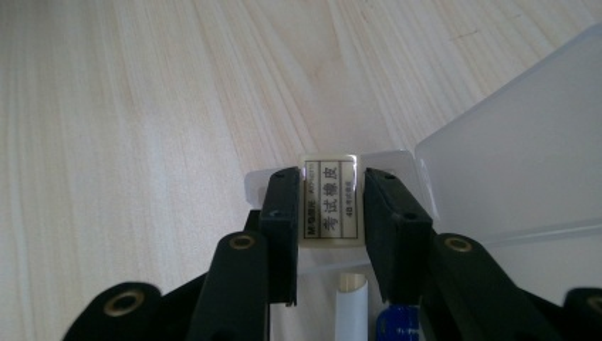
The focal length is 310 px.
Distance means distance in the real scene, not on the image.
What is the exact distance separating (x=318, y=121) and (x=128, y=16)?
0.131m

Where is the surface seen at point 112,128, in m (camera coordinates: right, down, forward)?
(-0.097, -0.022, 0.159)

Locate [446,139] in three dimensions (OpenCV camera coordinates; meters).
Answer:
(0.071, -0.015, 0.150)

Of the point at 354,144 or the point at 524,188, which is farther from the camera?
the point at 354,144

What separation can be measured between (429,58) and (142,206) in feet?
0.543

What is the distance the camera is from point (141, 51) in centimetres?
17.3

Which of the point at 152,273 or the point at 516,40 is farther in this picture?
the point at 516,40

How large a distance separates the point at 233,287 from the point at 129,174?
12.1cm

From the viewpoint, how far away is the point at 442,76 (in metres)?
0.163

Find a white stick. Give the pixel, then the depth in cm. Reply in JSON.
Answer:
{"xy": [352, 299], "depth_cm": 12.4}

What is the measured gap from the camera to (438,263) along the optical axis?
0.065 meters

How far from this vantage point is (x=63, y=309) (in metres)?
0.134

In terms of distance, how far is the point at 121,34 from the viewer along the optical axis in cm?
17.7

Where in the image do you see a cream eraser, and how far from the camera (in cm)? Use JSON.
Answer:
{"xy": [328, 202], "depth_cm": 9.7}

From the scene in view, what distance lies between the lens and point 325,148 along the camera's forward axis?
0.153 meters

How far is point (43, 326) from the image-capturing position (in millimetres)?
132

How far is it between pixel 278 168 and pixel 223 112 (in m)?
0.042

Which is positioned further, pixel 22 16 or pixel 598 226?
pixel 22 16

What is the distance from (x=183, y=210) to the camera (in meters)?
0.145
